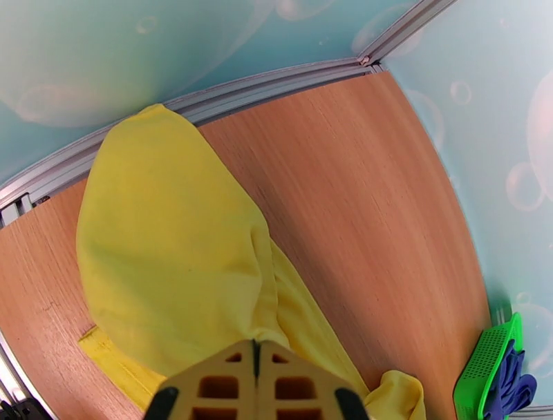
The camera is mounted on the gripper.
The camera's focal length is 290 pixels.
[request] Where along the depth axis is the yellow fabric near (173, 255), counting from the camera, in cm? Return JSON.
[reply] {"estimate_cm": 21.4}
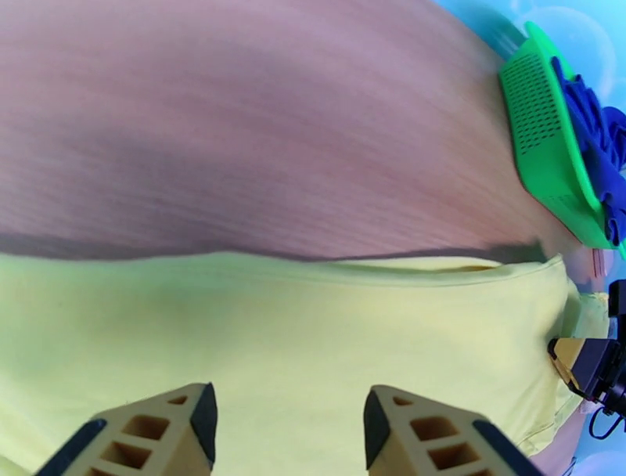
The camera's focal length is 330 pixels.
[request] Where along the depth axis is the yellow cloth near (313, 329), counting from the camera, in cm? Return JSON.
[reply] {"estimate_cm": 17.9}
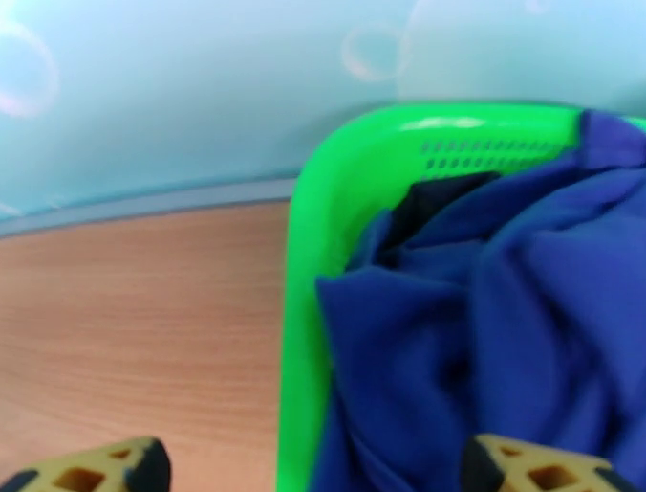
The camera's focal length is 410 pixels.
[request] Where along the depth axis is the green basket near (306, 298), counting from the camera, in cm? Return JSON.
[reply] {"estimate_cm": 16.0}
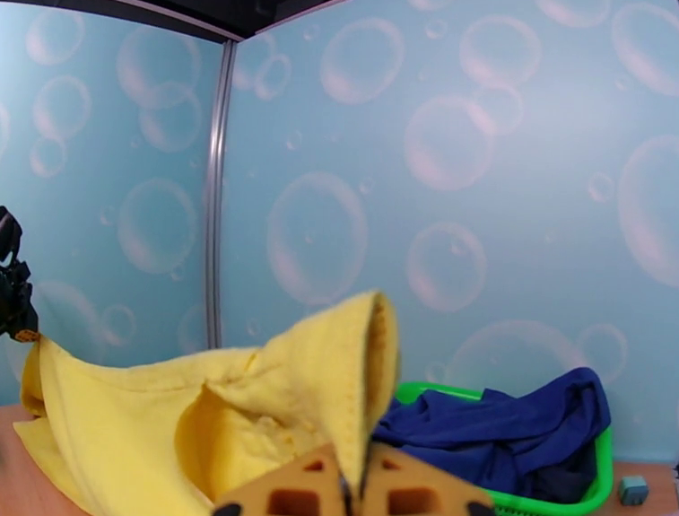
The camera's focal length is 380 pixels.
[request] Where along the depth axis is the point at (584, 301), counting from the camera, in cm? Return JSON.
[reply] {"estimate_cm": 51.0}
